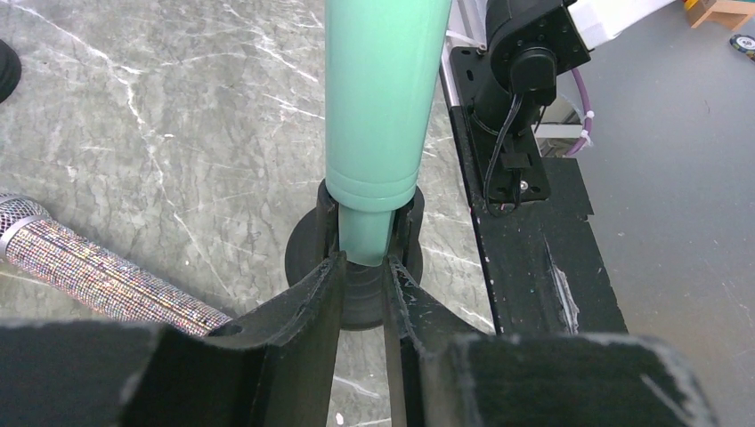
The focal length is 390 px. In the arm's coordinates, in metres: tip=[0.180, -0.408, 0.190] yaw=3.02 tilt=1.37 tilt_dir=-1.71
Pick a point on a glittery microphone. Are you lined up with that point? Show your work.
Glittery microphone: at (43, 248)
Where the gripper would land if it went straight down: (345, 339)
Error right in the image ≈ -0.212 m
Error up in the image ≈ 0.044 m
Image right, in the arm's axes = (cos(yaw), sin(yaw)) = (cos(3.02), sin(3.02)) = (-0.993, 0.121)
Image up, in the arm's axes = (-sin(yaw), cos(yaw)) = (-0.121, -0.993)
Move = error right × image right + error up × image up = -0.212 × (-0.993, 0.121) + 0.044 × (-0.121, -0.993) = (0.205, -0.069) m
New position = tip + move = (0.180, -0.408) + (0.205, -0.069) = (0.385, -0.477) m
Length of the move = √(0.205² + (-0.069)²) = 0.216 m
Lined up (within 0.02 m)? 0.216 ≥ 0.02, so no
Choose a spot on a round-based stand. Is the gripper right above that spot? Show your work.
Round-based stand: at (368, 318)
Where the gripper would land if it went straight down: (345, 339)
Error right in the image ≈ 0.015 m
Error up in the image ≈ 0.014 m
Image right, in the arm's axes = (cos(yaw), sin(yaw)) = (cos(3.02), sin(3.02)) = (-0.993, 0.121)
Image up, in the arm's axes = (-sin(yaw), cos(yaw)) = (-0.121, -0.993)
Move = error right × image right + error up × image up = 0.015 × (-0.993, 0.121) + 0.014 × (-0.121, -0.993) = (-0.017, -0.012) m
New position = tip + move = (0.180, -0.408) + (-0.017, -0.012) = (0.163, -0.420) m
Length of the move = √((-0.017)² + (-0.012)²) = 0.021 m
Lined up (within 0.02 m)? 0.021 ≥ 0.02, so no
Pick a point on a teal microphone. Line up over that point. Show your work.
Teal microphone: at (384, 33)
Where the gripper would land if it went straight down: (345, 339)
Error right in the image ≈ 0.000 m
Error up in the image ≈ 0.034 m
Image right, in the arm's axes = (cos(yaw), sin(yaw)) = (cos(3.02), sin(3.02)) = (-0.993, 0.121)
Image up, in the arm's axes = (-sin(yaw), cos(yaw)) = (-0.121, -0.993)
Move = error right × image right + error up × image up = 0.000 × (-0.993, 0.121) + 0.034 × (-0.121, -0.993) = (-0.004, -0.034) m
New position = tip + move = (0.180, -0.408) + (-0.004, -0.034) = (0.176, -0.442) m
Length of the move = √((-0.004)² + (-0.034)²) = 0.034 m
Lined up before moving (within 0.02 m)? 0.034 ≥ 0.02, so no
